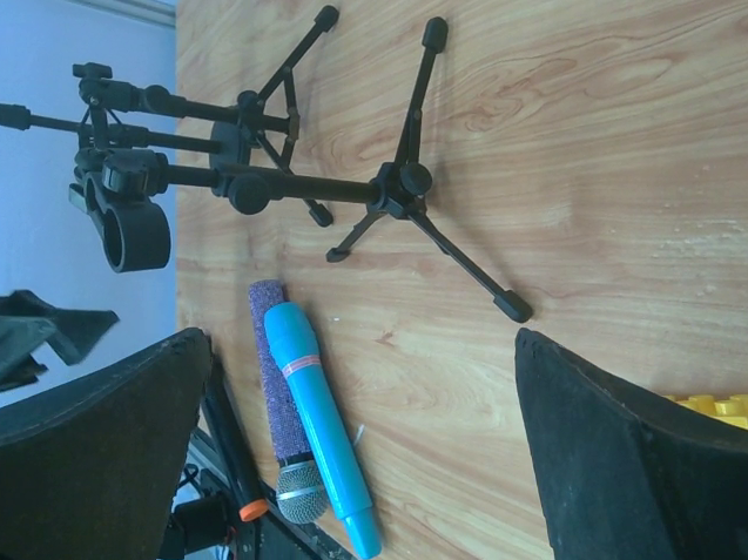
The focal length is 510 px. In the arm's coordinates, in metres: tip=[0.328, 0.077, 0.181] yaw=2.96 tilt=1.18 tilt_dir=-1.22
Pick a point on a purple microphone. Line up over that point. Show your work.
Purple microphone: at (303, 499)
Where the gripper would land: (630, 321)
Offset right in the image ≈ -0.280 m
Offset up in the image ≈ -0.165 m
Image right, in the arm's axes = (cos(yaw), sin(yaw)) = (cos(2.96), sin(2.96)) = (-0.984, 0.181)
Image up, in the arm's axes = (-sin(yaw), cos(yaw)) = (-0.181, -0.984)
Move = offset right × image right + offset up × image up = -0.280 × (-0.984, 0.181) + (-0.165) × (-0.181, -0.984) = (0.305, 0.112) m
Target = tip + move = (0.328, 0.077) + (0.305, 0.112) = (0.633, 0.189) m
Length of the move = √(0.305² + 0.112²) = 0.325 m
Lined up before moving (within 0.02 m)? 0.325 ≥ 0.02, so no
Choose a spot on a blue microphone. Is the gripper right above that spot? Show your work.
Blue microphone: at (292, 343)
Where the gripper would land: (630, 321)
Offset right in the image ≈ -0.297 m
Offset up in the image ≈ -0.027 m
Image right, in the arm's axes = (cos(yaw), sin(yaw)) = (cos(2.96), sin(2.96)) = (-0.984, 0.181)
Image up, in the arm's axes = (-sin(yaw), cos(yaw)) = (-0.181, -0.984)
Move = offset right × image right + offset up × image up = -0.297 × (-0.984, 0.181) + (-0.027) × (-0.181, -0.984) = (0.297, -0.027) m
Target = tip + move = (0.328, 0.077) + (0.297, -0.027) = (0.625, 0.050) m
Length of the move = √(0.297² + (-0.027)²) = 0.298 m
Lined up (within 0.02 m)? 0.298 ≥ 0.02, so no
